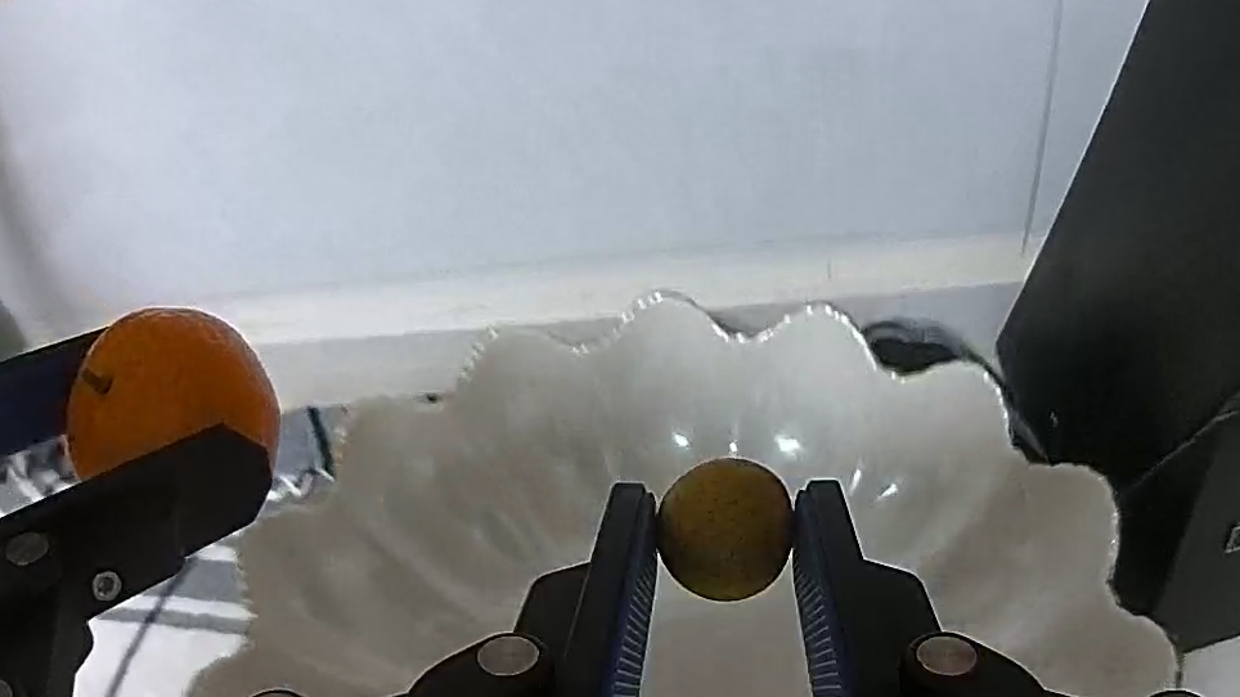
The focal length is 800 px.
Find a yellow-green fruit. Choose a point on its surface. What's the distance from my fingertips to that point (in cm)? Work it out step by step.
Where the fingertips would meet: pixel (730, 509), depth: about 12.9 cm
Yellow-green fruit: pixel (723, 522), depth: about 11.5 cm
Forward = object depth - fingertip depth = 11.5 - 12.9 = -1.4 cm
Right of the fingertips: about -0.1 cm
Down from the fingertips: about -0.2 cm
Straight-line distance = sqrt(forward^2 + right^2 + down^2) = sqrt((-1.4)^2 + (-0.1)^2 + (-0.2)^2) = 1.4 cm
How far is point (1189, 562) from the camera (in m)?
0.207
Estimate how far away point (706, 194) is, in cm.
33.6
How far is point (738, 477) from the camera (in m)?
0.120
